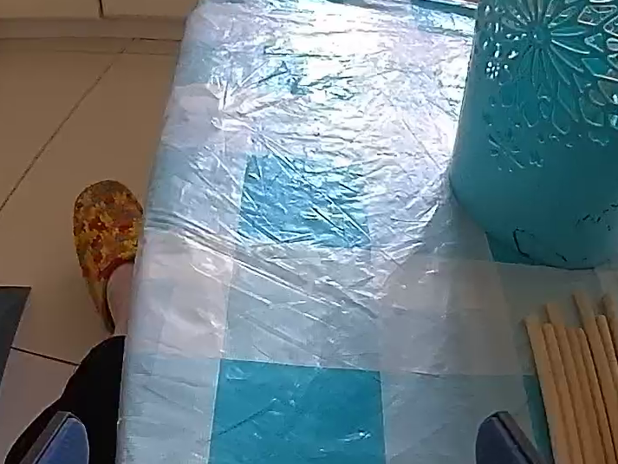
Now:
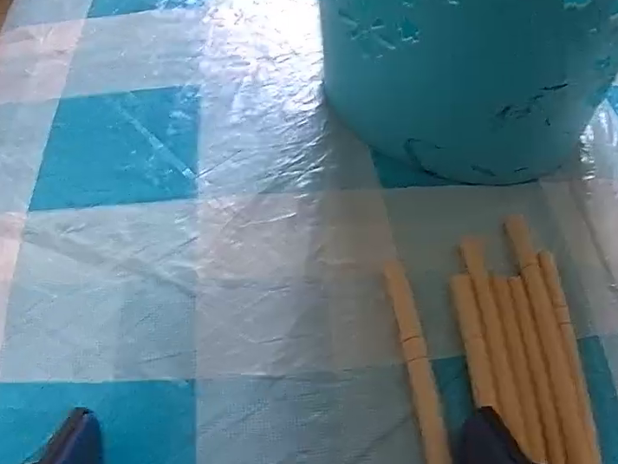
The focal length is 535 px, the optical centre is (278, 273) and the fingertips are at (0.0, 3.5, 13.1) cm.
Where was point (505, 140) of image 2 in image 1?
[579, 238]
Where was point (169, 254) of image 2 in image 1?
[354, 285]
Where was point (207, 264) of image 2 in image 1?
[382, 296]
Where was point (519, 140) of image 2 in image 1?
[588, 239]
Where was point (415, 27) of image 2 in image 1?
[540, 156]
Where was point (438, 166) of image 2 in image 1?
[531, 250]
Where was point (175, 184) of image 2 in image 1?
[353, 236]
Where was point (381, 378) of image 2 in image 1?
[502, 383]
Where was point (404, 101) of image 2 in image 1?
[519, 203]
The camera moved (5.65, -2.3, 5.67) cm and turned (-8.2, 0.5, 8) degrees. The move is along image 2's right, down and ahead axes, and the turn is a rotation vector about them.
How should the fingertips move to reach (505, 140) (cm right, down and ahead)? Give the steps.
In image 1: (579, 238)
Lens distortion: too large to triangulate
Depth ≈ 14.1 cm
Right of the camera ≈ 6.6 cm
Down from the camera ≈ -3.8 cm
Offset = (right, down, depth) - fingertips = (6.6, -3.8, 14.1) - (0.0, 3.5, 13.1) = (6.6, -7.3, 1.0) cm
Is that point where the fingertips would close? no
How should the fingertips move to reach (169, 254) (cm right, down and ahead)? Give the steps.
In image 1: (354, 285)
Lens distortion: small
Corrected for the turn = (354, 285) rotated by (8.2, -0.5, -8) degrees = (345, 198)
Disparity in x = 345 - 169 = 176 px
Pixels from centre = 345 - 278 = 67 px
Depth = (focal length * move right - pixels from centre * move ahead) / disparity = (535 * 5.65 - 67 * 5.67) / 176 = (3022.75 - 379.89) / 176 = 2642.86 / 176 = 15.0 cm
Right of the camera = (x - centre x) * depth / focal length = (169 - 278) * 15.0 / 535 = -3.1 cm
Down from the camera = (y - centre y) * depth / focal length = (254 - 273) * 15.0 / 535 = -0.5 cm
Offset = (right, down, depth) - fingertips = (-3.1, -0.5, 15.0) - (0.0, 3.5, 13.1) = (-3.1, -4.0, 1.9) cm
Is that point where the fingertips would close? no
